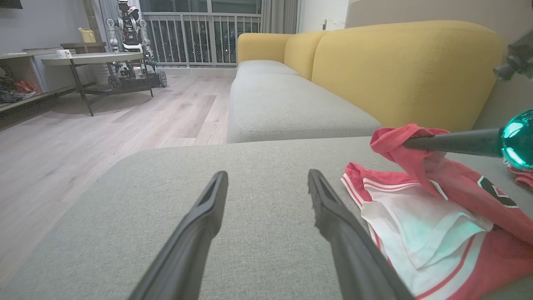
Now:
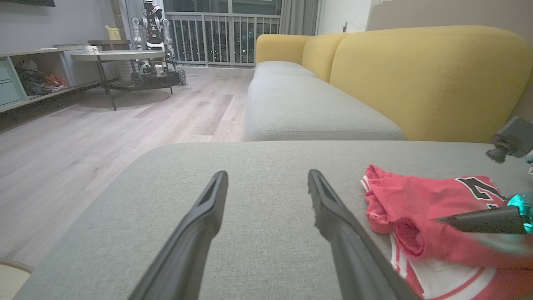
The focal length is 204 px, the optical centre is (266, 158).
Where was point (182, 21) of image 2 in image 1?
[160, 22]
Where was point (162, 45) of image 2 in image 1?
[140, 46]
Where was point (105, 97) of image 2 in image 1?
[81, 103]
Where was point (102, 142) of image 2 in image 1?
[78, 150]
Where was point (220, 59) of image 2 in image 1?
[201, 59]
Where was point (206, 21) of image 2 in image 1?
[185, 20]
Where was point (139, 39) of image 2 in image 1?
[115, 41]
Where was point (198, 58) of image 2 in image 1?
[178, 59]
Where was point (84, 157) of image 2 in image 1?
[60, 167]
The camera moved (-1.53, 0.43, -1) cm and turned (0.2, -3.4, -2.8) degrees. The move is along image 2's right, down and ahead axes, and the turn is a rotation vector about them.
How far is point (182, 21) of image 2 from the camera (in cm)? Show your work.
Match in image 1: (160, 22)
Lens distortion: small
With the camera's turn undone = (160, 22) rotated by (-0.2, 3.4, 2.8) degrees = (182, 22)
Shift in y = 22 - 21 = 1 px, too small to triangulate
Estimated depth ≈ 345.9 cm
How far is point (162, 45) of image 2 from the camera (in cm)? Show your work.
Match in image 1: (140, 46)
Lens distortion: small
With the camera's turn undone = (140, 46) rotated by (-0.2, 3.4, 2.8) degrees = (162, 45)
Shift in x = 162 - 162 = 0 px, too small to triangulate
Estimated depth ≈ 247.6 cm
